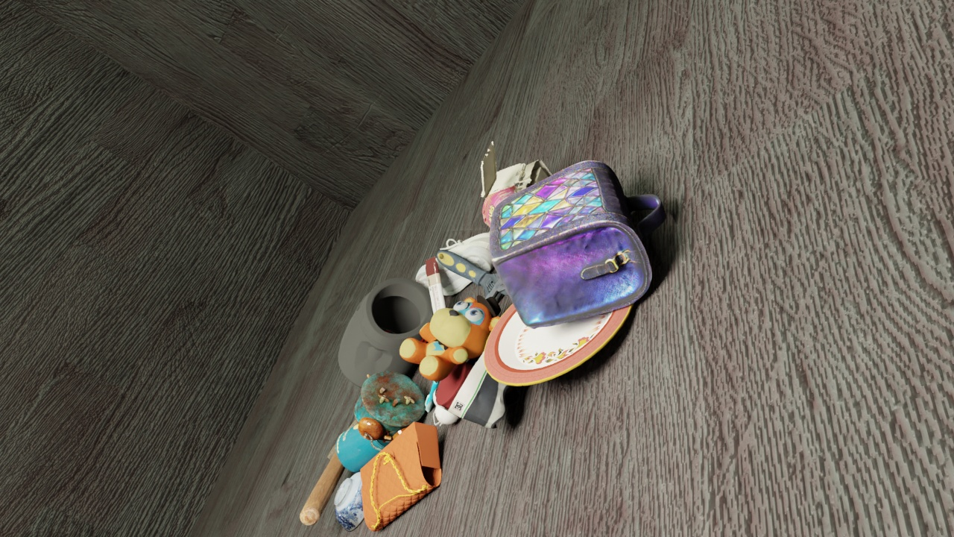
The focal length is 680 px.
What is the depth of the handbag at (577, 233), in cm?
90.2
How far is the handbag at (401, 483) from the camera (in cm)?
110.3
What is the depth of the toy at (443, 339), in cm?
109.4
